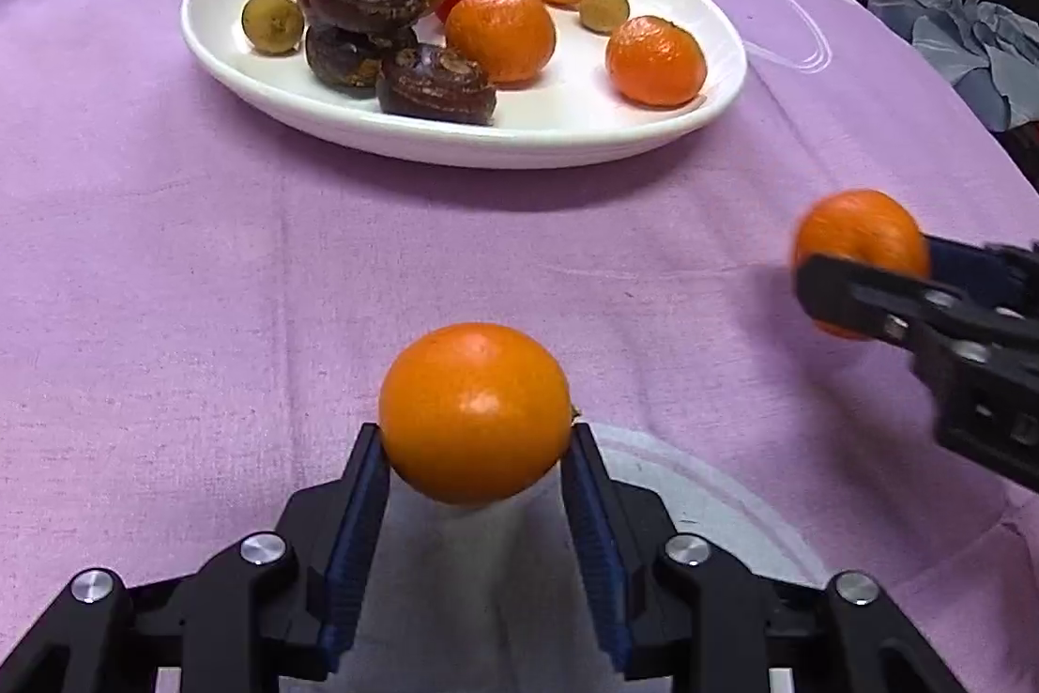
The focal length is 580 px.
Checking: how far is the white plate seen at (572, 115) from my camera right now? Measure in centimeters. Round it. roughly 22cm
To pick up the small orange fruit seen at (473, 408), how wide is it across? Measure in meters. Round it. roughly 0.04m
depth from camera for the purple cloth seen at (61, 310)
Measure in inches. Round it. roughly 6in
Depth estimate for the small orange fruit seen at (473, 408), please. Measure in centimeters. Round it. roughly 10cm
